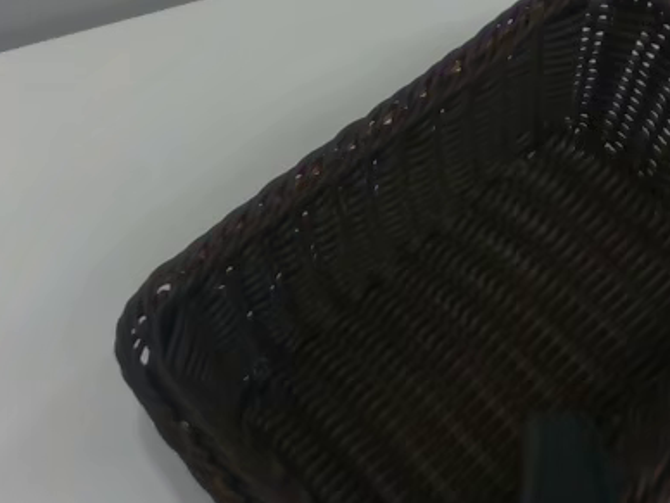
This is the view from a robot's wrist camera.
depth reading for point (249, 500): 38 cm
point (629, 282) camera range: 52 cm
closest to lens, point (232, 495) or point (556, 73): point (232, 495)
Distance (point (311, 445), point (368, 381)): 4 cm
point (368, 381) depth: 50 cm
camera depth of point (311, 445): 49 cm
